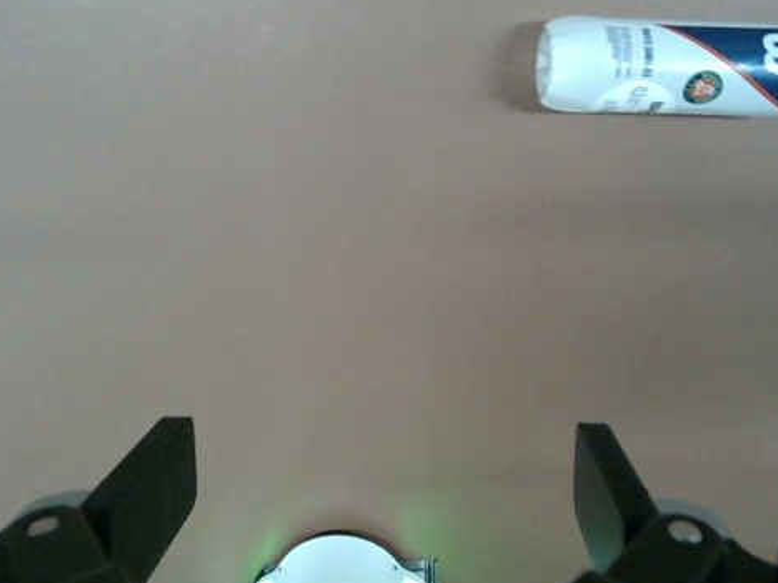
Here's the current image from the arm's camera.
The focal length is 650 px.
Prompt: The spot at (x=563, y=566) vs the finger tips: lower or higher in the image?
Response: lower

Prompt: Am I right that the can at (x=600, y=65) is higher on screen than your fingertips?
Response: yes

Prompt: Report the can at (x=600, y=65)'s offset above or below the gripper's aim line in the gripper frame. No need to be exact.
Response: 15 cm up

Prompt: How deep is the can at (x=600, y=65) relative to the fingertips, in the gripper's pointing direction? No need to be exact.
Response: around 34 cm

